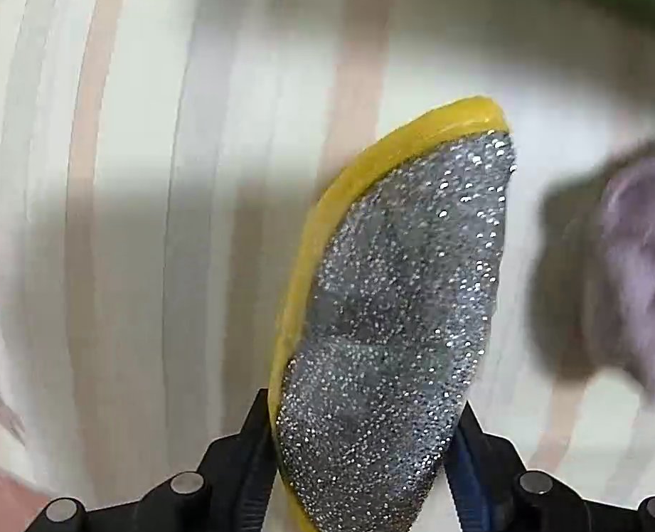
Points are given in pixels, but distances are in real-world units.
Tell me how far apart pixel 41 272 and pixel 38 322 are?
0.017 metres

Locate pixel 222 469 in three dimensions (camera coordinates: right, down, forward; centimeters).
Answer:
(-2.1, 4.0, 7.9)

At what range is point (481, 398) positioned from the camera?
0.358ft

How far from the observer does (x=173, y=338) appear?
114mm

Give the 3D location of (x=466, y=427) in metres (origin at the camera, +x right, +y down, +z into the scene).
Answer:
(0.031, 0.036, 0.090)

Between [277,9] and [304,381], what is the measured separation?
89mm

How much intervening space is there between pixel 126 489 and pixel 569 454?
5.84 inches

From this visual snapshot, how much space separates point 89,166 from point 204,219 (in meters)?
0.039

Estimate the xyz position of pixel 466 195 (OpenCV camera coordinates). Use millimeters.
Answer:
(28, -14, 84)

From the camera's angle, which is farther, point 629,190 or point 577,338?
point 577,338

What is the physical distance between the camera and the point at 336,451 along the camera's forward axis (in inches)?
3.46

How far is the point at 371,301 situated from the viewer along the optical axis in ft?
0.290

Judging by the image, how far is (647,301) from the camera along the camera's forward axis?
8.1 cm

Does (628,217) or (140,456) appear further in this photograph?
(140,456)

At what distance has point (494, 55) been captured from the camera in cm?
9.2

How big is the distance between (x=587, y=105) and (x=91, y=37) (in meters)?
0.137

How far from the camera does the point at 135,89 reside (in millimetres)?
102

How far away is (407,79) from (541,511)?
0.096 meters

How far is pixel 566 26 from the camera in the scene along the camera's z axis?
8.8 cm

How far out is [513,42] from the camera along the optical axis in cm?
9.1

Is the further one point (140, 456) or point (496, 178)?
point (140, 456)
